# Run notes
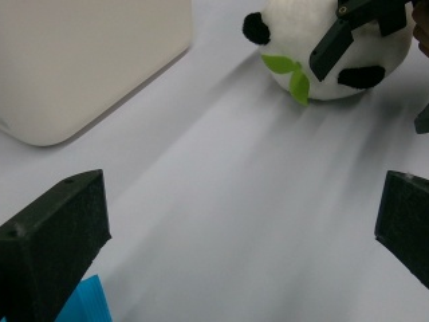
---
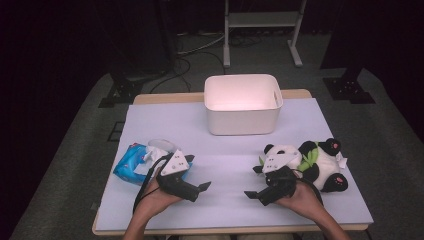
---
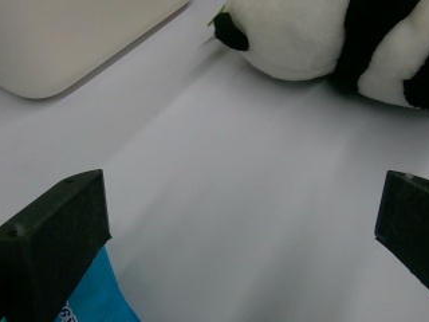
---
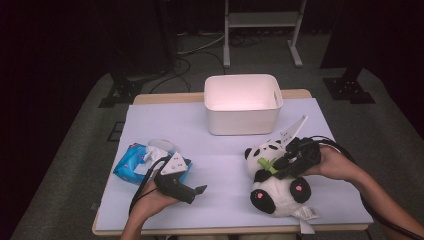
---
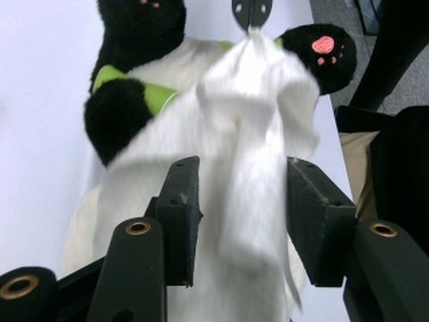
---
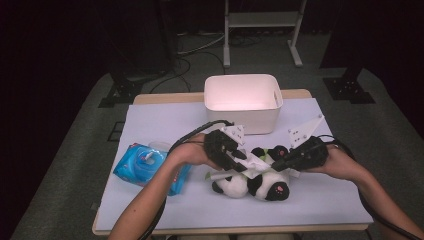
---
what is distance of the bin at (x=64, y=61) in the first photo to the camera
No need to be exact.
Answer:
Approximately 23 cm
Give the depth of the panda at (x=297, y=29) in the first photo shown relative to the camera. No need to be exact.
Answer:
Approximately 24 cm
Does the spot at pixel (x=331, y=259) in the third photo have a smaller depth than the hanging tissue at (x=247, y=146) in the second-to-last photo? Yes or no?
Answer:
No
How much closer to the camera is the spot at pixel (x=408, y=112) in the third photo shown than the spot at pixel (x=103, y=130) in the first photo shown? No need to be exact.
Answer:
4 cm
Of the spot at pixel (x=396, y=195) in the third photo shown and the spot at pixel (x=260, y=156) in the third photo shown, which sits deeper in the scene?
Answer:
The spot at pixel (x=260, y=156) in the third photo shown
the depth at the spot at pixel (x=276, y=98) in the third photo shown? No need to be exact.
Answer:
Approximately 26 cm
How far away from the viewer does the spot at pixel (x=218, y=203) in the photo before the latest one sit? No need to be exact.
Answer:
Approximately 10 cm
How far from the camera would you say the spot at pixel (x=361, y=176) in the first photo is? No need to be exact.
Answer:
Approximately 24 cm
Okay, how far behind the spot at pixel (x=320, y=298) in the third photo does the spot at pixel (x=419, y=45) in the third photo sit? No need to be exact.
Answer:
Approximately 3 cm
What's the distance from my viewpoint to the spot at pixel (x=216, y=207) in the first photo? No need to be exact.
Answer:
Approximately 22 cm
